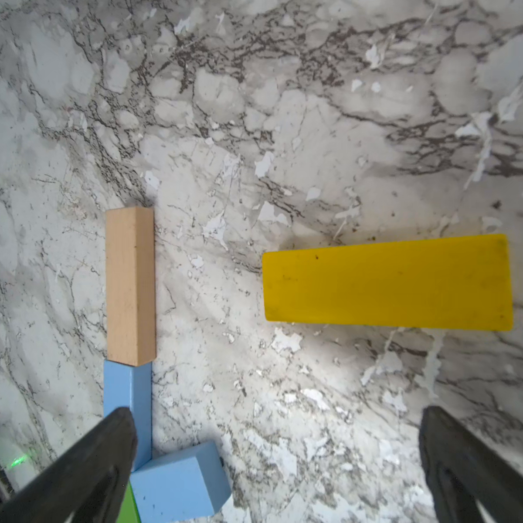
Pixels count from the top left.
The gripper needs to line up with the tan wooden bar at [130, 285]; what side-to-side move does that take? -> Around 86 millimetres left.
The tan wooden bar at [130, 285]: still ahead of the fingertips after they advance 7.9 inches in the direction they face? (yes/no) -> no
